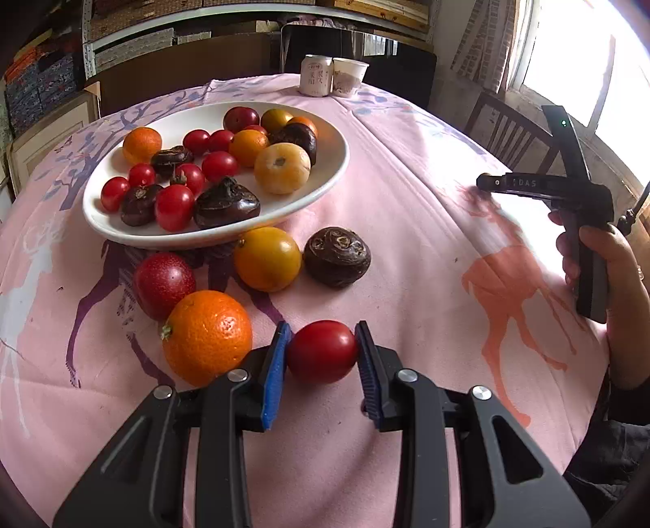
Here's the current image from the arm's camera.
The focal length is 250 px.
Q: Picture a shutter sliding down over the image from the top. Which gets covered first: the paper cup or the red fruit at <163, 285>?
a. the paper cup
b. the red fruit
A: a. the paper cup
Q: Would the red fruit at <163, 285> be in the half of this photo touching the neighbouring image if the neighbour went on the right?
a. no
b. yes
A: a. no
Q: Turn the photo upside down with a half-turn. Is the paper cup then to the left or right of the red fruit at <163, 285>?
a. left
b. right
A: a. left
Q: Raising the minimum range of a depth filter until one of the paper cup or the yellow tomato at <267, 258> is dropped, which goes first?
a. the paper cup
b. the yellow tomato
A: b. the yellow tomato
